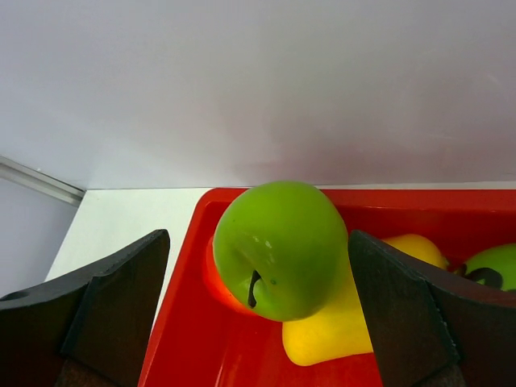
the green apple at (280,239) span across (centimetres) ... 7
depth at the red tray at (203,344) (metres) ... 0.27
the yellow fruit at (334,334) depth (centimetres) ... 19
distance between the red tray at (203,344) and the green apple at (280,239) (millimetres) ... 168
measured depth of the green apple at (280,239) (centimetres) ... 16
